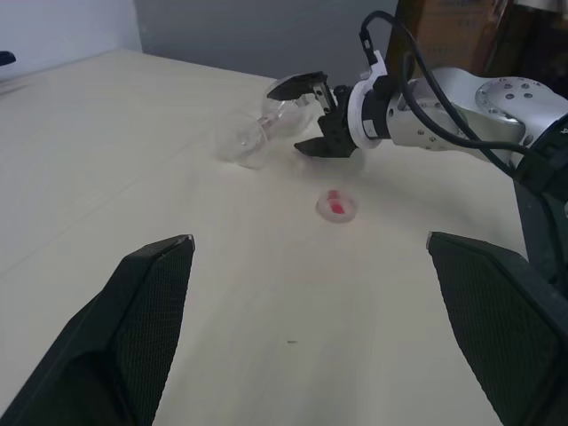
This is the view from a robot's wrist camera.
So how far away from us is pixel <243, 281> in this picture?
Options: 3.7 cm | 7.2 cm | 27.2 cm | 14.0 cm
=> 27.2 cm
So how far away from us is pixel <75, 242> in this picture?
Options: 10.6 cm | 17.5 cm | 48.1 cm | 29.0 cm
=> 29.0 cm
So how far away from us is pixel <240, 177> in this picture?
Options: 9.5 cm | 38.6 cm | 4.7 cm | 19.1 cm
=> 38.6 cm
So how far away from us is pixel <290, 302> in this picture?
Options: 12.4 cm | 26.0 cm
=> 26.0 cm
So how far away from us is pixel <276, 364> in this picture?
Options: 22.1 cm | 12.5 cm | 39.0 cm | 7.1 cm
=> 22.1 cm
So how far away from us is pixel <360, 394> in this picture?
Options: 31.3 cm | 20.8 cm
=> 20.8 cm
